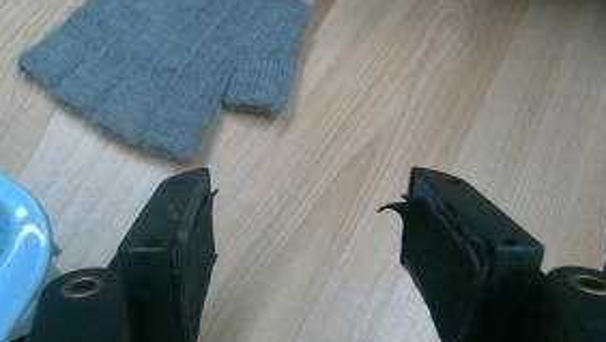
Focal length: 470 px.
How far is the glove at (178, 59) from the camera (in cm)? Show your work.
Real span ≈ 12.6 cm
Edge pixels: (20, 59), (297, 59)
Span in the image = 297 − 20 = 277 px
Distance = focal length × real span / span in the image = 470 × 12.6 / 277 = 21.4 cm
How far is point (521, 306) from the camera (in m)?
0.078
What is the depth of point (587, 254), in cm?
21.6
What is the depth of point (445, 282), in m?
0.090
